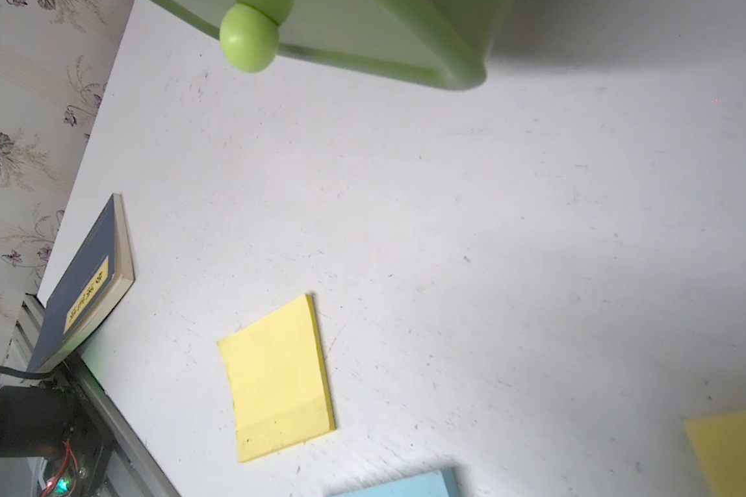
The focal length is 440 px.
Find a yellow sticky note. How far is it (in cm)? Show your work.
Location: (273, 355)
Endpoints: (264, 318), (287, 446)
Size in pixels = √((287 − 264)² + (446 − 318)²) = 130 px
Actual size ≈ 7.5 cm
Depth = focal length × actual size / size in pixels = 440 × 7.5 / 130 = 25.4 cm
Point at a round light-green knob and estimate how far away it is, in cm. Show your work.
Location: (247, 30)
Endpoints: (220, 25), (276, 53)
Size in pixels = √((276 − 220)² + (53 − 25)²) = 63 px
Actual size ≈ 2.4 cm
Depth = focal length × actual size / size in pixels = 440 × 2.4 / 63 = 16.8 cm
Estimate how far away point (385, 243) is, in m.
0.236
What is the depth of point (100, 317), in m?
0.451
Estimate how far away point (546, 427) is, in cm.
16.7
